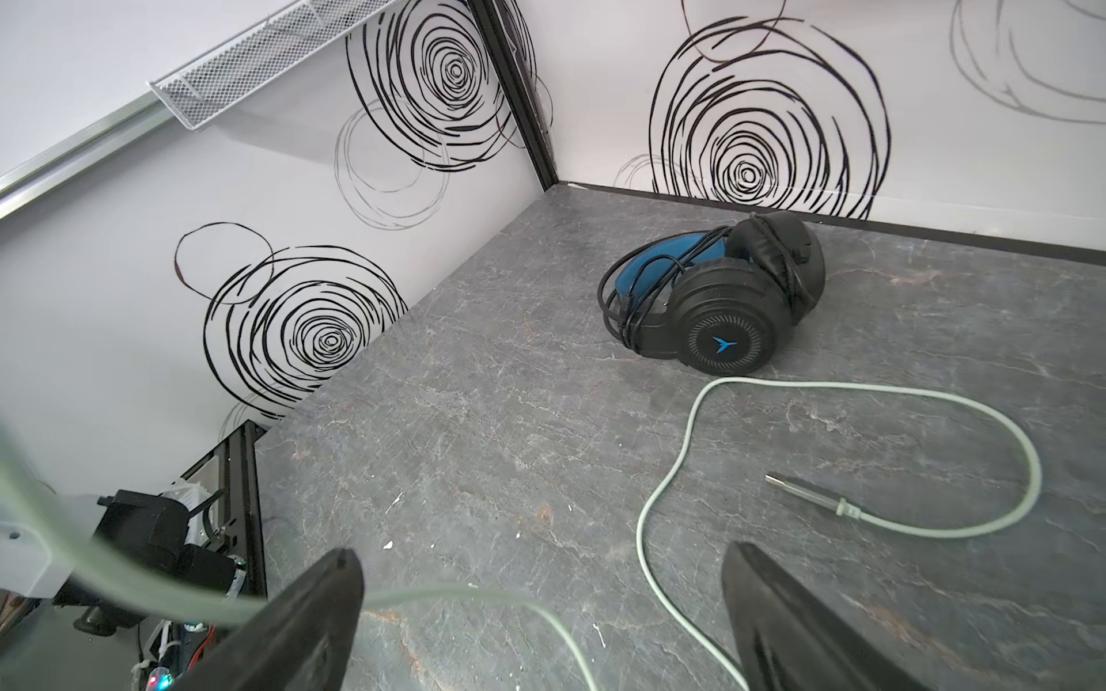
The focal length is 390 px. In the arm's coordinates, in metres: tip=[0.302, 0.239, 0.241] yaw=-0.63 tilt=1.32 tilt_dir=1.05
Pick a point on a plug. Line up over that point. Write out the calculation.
Plug: at (802, 494)
Spot straight below the gripper: below the picture
Error right in the picture ≈ 0.119 m
Error up in the picture ≈ 0.098 m
Picture right, in the arm's axes = (cos(yaw), sin(yaw)) = (cos(-0.63), sin(-0.63)) = (0.808, -0.589)
Picture up, in the arm's axes = (-sin(yaw), cos(yaw)) = (0.589, 0.808)
Move = error right * picture right + error up * picture up = 0.119 * (0.808, -0.589) + 0.098 * (0.589, 0.808) = (0.154, 0.009) m
Target = tip + move = (0.302, 0.239) + (0.154, 0.009) = (0.456, 0.248) m
Distance to move = sqrt(0.154^2 + 0.009^2) = 0.154 m
Lined up before the move (within 0.02 m)? 0.154 >= 0.02, so no
